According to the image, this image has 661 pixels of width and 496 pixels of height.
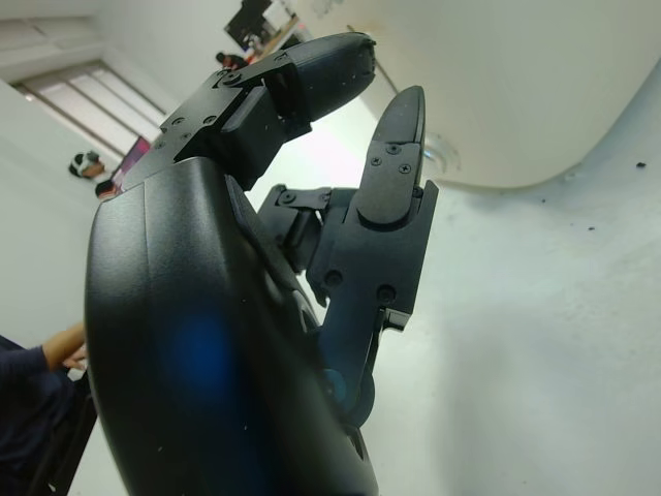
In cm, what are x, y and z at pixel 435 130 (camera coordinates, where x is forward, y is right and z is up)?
(17.2, 6.3, 6.1)

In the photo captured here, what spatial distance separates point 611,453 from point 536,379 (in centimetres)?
3.3

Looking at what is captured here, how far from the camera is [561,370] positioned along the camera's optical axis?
0.423 feet

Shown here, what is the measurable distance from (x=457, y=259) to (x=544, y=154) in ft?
0.240

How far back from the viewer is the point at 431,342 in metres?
0.171

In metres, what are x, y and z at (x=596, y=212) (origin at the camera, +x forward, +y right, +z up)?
(0.154, 0.139, 0.014)

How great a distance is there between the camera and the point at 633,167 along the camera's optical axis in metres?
0.154

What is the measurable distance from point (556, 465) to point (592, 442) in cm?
1.6

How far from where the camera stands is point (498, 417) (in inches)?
5.26

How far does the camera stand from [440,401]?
0.152m

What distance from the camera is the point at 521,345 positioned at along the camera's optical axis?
5.65 inches

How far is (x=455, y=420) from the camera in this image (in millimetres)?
143

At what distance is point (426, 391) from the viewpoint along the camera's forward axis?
15.9 centimetres

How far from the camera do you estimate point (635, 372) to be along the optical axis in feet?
0.372

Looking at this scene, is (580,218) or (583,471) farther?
(580,218)

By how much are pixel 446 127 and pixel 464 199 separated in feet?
0.210

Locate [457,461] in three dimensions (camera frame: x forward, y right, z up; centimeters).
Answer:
(13.4, 5.9, -9.8)

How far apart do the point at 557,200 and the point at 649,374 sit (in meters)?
0.094

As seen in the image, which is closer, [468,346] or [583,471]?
[583,471]

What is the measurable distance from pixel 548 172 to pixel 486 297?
0.255 ft
